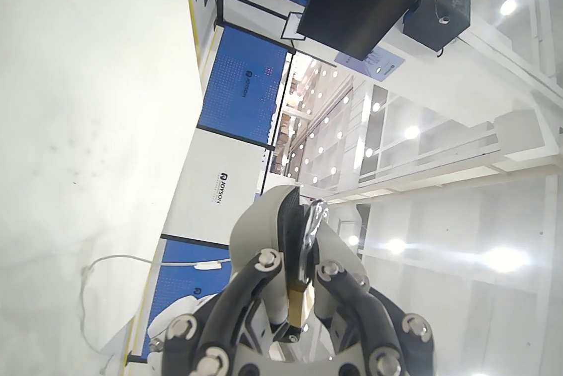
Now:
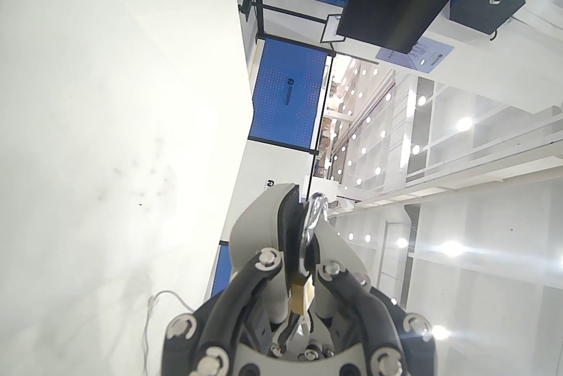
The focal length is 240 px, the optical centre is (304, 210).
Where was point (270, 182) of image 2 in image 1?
[223, 175]
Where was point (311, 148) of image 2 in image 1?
[268, 144]
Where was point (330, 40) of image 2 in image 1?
[290, 37]
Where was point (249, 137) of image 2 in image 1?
[199, 126]
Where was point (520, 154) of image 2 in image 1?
[457, 162]
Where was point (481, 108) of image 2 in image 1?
[426, 119]
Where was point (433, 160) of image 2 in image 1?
[383, 163]
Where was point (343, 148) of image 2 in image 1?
[301, 146]
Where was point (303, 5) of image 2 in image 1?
out of view
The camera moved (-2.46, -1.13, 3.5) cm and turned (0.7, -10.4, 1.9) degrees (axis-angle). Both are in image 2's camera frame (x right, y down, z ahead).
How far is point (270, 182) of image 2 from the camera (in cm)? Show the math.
In image 1: (223, 175)
Lens distortion: small
Corrected for the turn = (223, 175) rotated by (-0.7, 10.4, -1.9) degrees = (268, 181)
Parallax in x = 268 - 270 = -2 px, too small to triangulate
Depth ≈ 331.8 cm
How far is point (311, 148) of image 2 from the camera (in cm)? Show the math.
In image 1: (268, 144)
Lens distortion: small
Corrected for the turn = (268, 144) rotated by (-0.7, 10.4, -1.9) degrees = (310, 148)
Parallax in x = 310 - 311 = -1 px, too small to triangulate
Depth ≈ 335.5 cm
